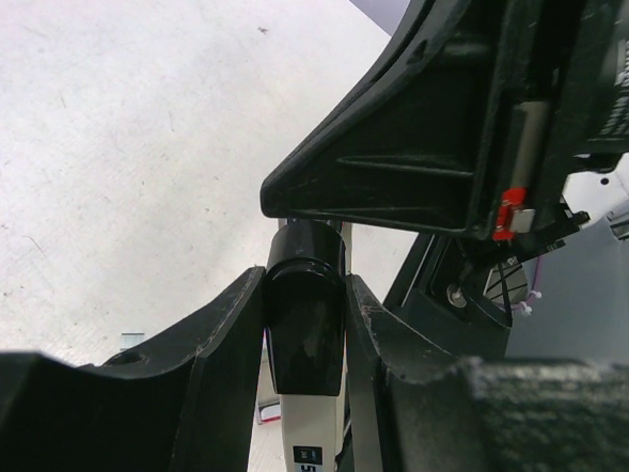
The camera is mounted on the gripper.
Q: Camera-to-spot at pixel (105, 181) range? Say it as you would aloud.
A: Thirty-eight centimetres.
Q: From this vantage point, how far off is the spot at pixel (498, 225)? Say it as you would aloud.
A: Fifteen centimetres.
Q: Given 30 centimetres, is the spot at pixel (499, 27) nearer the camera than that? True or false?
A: True.
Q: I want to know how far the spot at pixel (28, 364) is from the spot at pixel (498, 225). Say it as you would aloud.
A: Fourteen centimetres.
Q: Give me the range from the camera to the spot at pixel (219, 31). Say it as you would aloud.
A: Fifty-one centimetres.
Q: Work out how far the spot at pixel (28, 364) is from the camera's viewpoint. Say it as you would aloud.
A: Three centimetres.
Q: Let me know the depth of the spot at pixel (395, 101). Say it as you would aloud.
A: Fourteen centimetres.
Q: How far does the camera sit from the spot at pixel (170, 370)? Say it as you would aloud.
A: Three centimetres.
